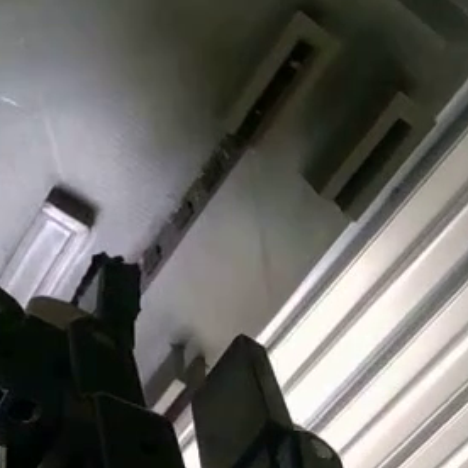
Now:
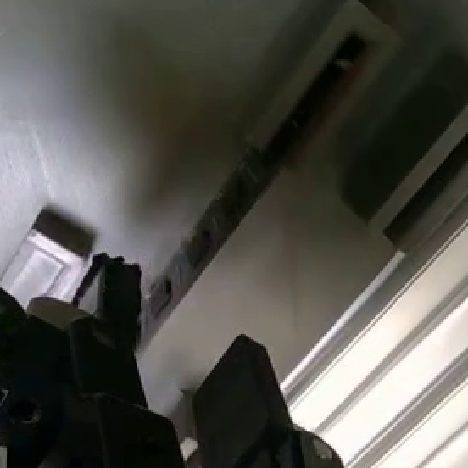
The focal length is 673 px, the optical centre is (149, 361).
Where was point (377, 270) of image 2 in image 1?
[334, 237]
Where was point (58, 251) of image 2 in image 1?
[67, 221]
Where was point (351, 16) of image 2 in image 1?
[300, 26]
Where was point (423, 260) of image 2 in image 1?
[373, 229]
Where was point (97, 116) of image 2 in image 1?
[99, 108]
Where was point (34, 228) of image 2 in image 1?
[47, 201]
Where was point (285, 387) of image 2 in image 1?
[260, 342]
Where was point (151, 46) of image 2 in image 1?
[143, 51]
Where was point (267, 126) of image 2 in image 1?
[236, 114]
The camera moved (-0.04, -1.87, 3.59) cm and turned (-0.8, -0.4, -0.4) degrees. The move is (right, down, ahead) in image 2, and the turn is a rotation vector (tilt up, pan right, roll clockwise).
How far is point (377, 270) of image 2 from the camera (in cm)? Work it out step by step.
Same point in image 1: (334, 237)
Lens distortion: small
Without the rotation = (334, 237) rotated by (0.8, 0.4, 0.4) degrees = (340, 228)
Disparity in y = 228 - 270 = -42 px
Pixels from centre = 228 - 361 = -133 px
Depth = (focal length * move down - pixels from centre * move ahead) / disparity = (673 * (-1.87) - (-133) * 3.59) / (-42) = (-1258.51 - (-477.47)) / (-42) = -781.04 / (-42) = 18.6 cm
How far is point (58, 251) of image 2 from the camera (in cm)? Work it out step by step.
Same point in image 1: (67, 221)
Lens distortion: small
Without the rotation = (67, 221) rotated by (0.8, 0.4, 0.4) degrees = (73, 211)
Disparity in y = 211 - 251 = -40 px
Pixels from centre = 211 - 361 = -150 px
Depth = (focal length * move down - pixels from centre * move ahead) / disparity = (673 * (-1.87) - (-150) * 3.59) / (-40) = (-1258.51 - (-538.5)) / (-40) = -720.01 / (-40) = 18.0 cm
